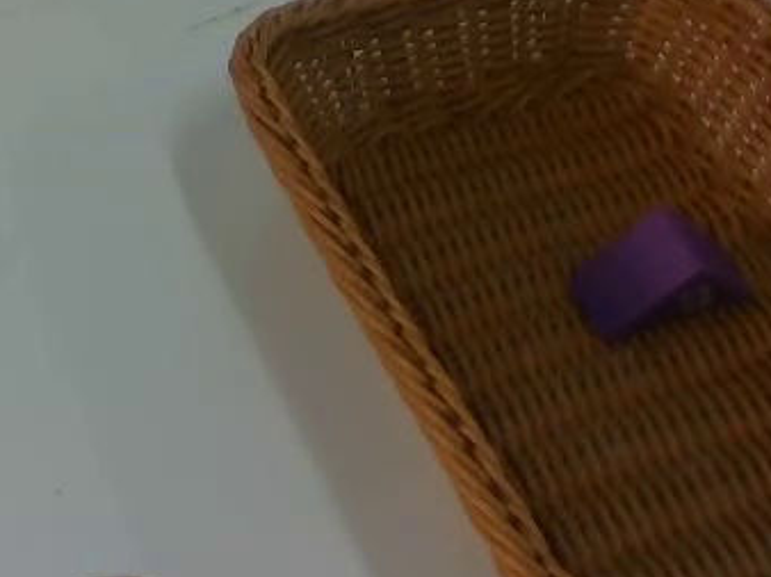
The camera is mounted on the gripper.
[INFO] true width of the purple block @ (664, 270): 3.6 cm
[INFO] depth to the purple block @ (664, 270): 48.1 cm
